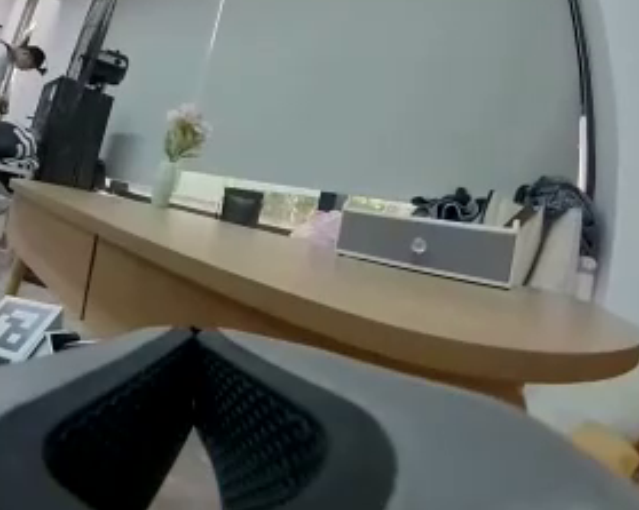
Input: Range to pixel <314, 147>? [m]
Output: 1.315
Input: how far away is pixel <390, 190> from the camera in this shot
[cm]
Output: 119.2
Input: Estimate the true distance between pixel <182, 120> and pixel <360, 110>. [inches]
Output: 29.8
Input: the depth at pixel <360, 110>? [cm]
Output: 124.4
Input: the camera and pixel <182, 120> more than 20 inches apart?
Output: yes
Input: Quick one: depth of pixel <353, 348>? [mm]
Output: 211
